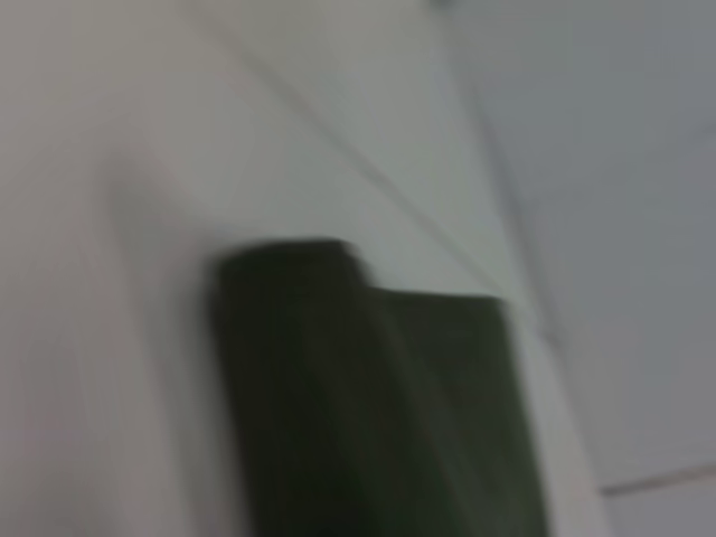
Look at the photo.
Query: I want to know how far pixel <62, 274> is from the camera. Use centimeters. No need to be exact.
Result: 19cm.
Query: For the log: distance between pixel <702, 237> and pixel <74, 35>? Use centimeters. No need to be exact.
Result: 76cm.
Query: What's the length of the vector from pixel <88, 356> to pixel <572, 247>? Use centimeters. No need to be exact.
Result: 78cm.
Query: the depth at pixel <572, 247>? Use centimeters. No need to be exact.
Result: 88cm.
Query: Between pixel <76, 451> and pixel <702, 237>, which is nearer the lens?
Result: Pixel <76, 451>.
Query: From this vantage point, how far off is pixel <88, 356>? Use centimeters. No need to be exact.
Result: 19cm.
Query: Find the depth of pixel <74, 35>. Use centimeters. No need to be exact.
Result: 23cm.
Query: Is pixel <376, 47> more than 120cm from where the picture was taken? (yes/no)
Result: No.
